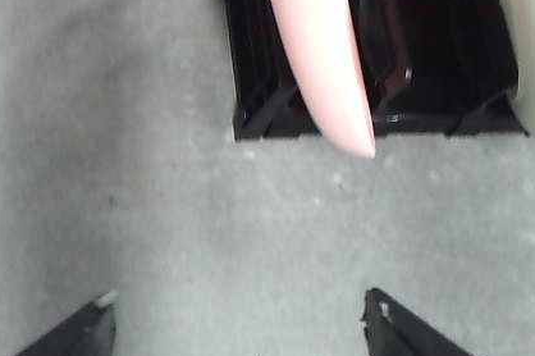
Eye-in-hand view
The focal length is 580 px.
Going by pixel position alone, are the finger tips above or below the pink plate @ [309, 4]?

In the photo, the finger tips are below the pink plate @ [309, 4].

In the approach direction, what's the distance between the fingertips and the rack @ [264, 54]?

About 216 mm, forward only.

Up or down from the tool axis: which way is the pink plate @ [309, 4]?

Move up.

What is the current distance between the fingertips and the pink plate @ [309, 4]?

149 mm away.

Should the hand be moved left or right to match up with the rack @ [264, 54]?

For the rack @ [264, 54], it's right.

